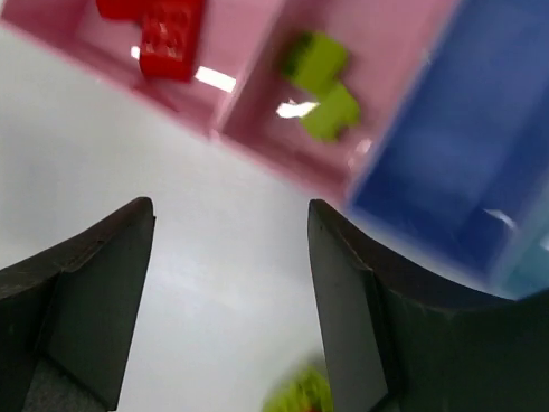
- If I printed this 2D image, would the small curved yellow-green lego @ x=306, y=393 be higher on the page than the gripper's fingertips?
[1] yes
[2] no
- 2
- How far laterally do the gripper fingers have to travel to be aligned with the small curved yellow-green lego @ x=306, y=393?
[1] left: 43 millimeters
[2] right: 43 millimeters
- 2
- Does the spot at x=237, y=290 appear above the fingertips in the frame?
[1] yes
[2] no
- 2
